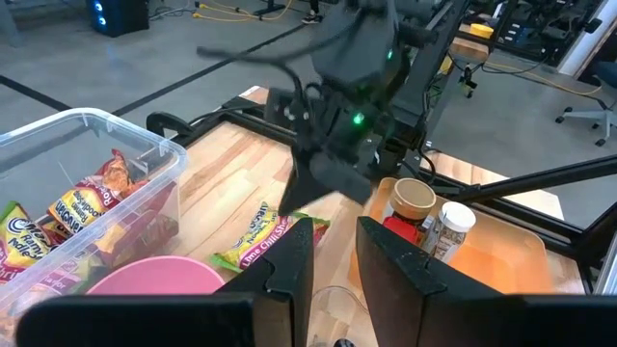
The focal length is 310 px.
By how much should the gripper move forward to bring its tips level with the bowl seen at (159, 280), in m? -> Around 0.192 meters.
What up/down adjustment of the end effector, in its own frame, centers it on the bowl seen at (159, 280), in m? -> Down by 0.175 meters.
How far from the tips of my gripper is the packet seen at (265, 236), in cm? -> Around 35.2 centimeters.
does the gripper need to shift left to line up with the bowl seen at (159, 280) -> Yes.
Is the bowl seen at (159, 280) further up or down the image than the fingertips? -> Down.
